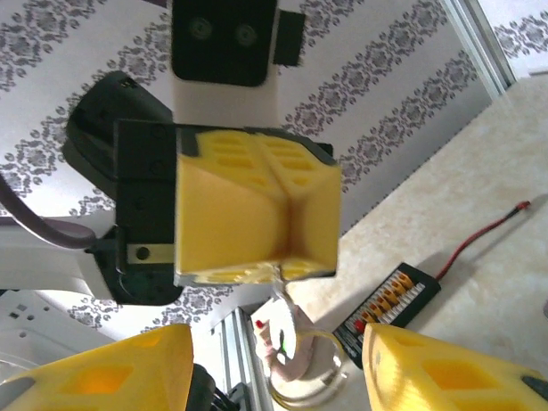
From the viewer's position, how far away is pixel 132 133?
5.59 inches

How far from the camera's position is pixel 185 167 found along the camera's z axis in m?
0.094

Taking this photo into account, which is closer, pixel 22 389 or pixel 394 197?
pixel 22 389

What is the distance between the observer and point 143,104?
0.214 metres

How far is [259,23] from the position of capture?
14.5 centimetres

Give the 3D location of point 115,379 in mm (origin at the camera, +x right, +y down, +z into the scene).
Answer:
(-33, 36, 71)

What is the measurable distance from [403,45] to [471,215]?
383mm

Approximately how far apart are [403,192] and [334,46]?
303 millimetres

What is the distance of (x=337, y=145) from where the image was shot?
71.0 cm

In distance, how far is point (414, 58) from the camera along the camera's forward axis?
2.283 feet

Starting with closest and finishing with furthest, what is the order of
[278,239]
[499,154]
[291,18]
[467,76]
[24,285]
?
[278,239], [291,18], [24,285], [499,154], [467,76]

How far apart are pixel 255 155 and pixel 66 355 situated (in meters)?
0.359

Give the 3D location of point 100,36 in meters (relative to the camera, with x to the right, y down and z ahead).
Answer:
(-0.286, -0.278, 0.577)

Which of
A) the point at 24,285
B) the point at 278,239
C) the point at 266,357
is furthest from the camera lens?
the point at 266,357

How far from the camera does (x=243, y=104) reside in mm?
157

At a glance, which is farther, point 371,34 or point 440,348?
point 371,34

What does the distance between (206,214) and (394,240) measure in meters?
0.524

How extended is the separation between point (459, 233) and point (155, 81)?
0.543 metres

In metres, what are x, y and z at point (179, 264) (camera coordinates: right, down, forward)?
(-0.026, 0.016, 0.096)

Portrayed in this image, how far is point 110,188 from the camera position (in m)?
0.237

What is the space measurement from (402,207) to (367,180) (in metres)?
0.135

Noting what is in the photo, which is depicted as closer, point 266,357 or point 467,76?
point 266,357

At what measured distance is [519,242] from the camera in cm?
40.5
